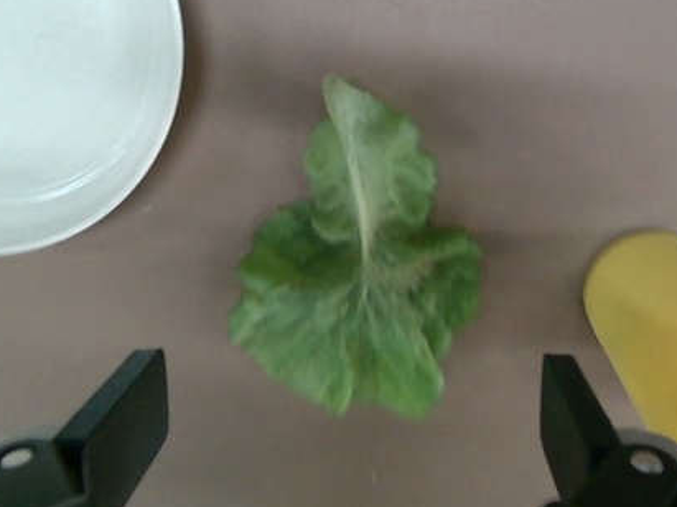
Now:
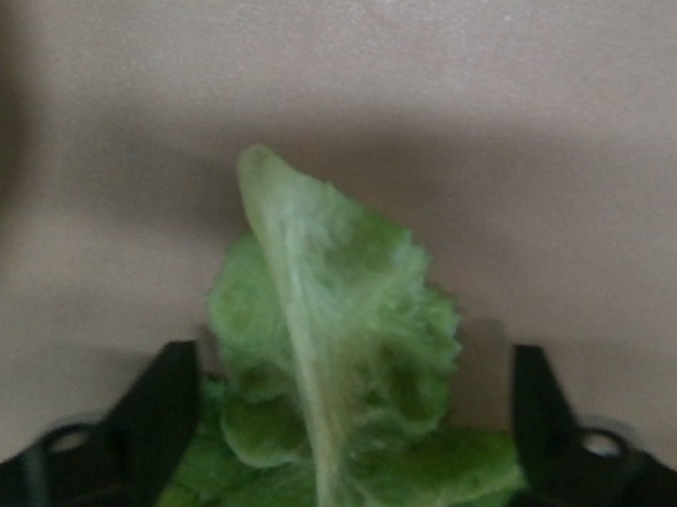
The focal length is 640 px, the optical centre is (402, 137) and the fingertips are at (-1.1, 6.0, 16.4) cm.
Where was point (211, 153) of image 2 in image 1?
[303, 77]
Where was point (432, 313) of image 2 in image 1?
[421, 161]
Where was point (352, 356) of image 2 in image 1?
[379, 181]
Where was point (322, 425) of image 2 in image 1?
[364, 215]
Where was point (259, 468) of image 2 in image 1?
[331, 244]
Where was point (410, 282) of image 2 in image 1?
[410, 144]
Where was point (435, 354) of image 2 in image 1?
[423, 183]
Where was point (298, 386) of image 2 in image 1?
[352, 196]
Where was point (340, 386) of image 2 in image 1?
[373, 195]
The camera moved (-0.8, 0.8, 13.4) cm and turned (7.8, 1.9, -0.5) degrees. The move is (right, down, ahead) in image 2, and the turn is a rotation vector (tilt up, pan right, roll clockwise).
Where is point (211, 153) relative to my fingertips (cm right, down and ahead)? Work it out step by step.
Match in image 1: (303, 77)
Lens distortion: small
Without the rotation = (303, 77) rotated by (-7.8, -1.9, 0.5) degrees = (282, 163)
Disparity in x = 282 - 211 = 71 px
Pixels from centre = 282 - 402 = -120 px
Depth = (focal length * move right - pixels from centre * move ahead) / disparity = (640 * (-0.8) - (-120) * 13.4) / 71 = (-512 - (-1608)) / 71 = 1096 / 71 = 15.4 cm
Right of the camera = (x - centre x) * depth / focal length = (211 - 402) * 15.4 / 640 = -4.6 cm
Down from the camera = (y - centre y) * depth / focal length = (153 - 137) * 15.4 / 640 = 0.4 cm
From the fingertips = (right, down, depth) - fingertips = (-4.6, 0.4, 15.4) - (-1.1, 6.0, 16.4) = (-3.5, -5.6, -1.0) cm
Is that point where the fingertips would close? no
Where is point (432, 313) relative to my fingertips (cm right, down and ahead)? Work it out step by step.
Match in image 1: (421, 161)
Lens distortion: small
Without the rotation = (421, 161) rotated by (-7.8, -1.9, 0.5) degrees = (399, 249)
Disparity in y = 249 - 313 = -64 px
Pixels from centre = 249 - 137 = 112 px
Depth = (focal length * move down - pixels from centre * move ahead) / disparity = (640 * 0.8 - 112 * 13.4) / (-64) = (512 - 1500.8) / (-64) = -988.8 / (-64) = 15.4 cm
Right of the camera = (x - centre x) * depth / focal length = (432 - 402) * 15.4 / 640 = 0.7 cm
Down from the camera = (y - centre y) * depth / focal length = (313 - 137) * 15.4 / 640 = 4.2 cm
From the fingertips = (right, down, depth) - fingertips = (0.7, 4.2, 15.4) - (-1.1, 6.0, 16.4) = (1.8, -1.8, -1.0) cm
Is that point where the fingertips would close? no
